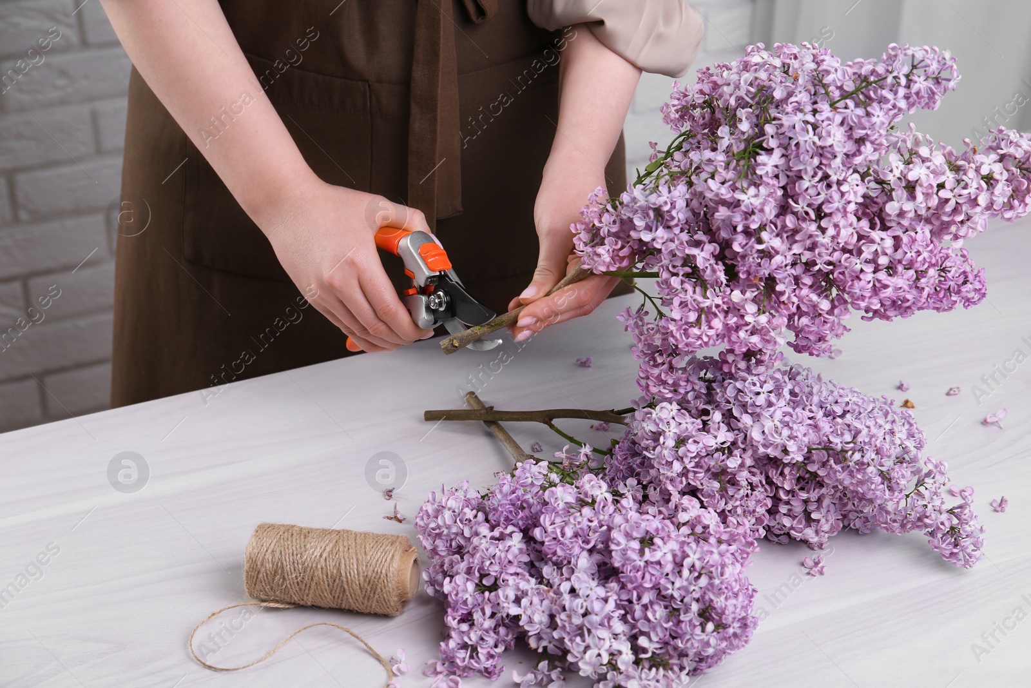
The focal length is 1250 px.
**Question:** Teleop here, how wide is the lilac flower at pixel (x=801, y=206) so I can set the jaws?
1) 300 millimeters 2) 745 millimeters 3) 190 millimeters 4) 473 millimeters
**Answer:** 3)

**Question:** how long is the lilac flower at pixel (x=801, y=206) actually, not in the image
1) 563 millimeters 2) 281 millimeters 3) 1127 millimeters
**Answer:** 2)

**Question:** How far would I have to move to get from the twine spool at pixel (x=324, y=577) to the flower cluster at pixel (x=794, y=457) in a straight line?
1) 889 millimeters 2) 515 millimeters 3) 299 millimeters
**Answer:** 3)

